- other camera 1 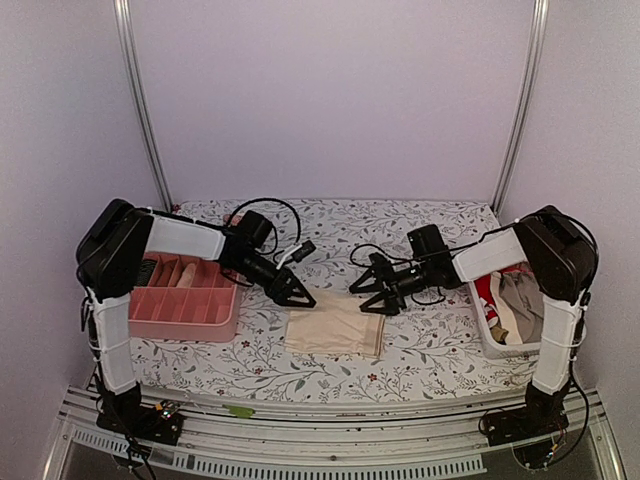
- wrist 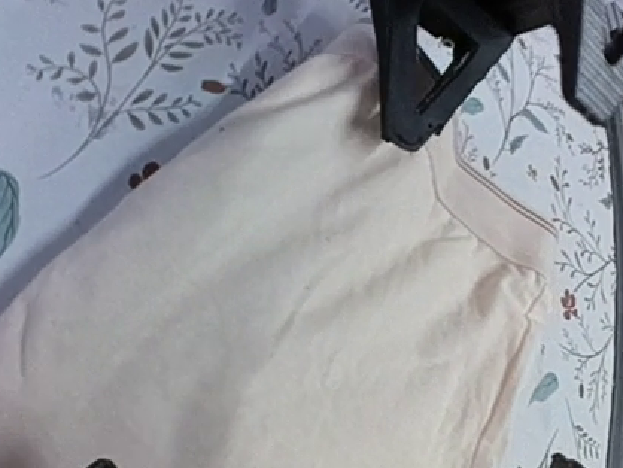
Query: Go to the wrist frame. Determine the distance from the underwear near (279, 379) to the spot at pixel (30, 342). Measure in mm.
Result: 77mm.
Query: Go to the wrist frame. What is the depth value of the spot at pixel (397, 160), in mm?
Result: 208mm.
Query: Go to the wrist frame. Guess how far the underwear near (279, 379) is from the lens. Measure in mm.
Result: 157mm.
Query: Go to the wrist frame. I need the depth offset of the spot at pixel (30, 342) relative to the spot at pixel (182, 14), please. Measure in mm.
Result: -61mm.
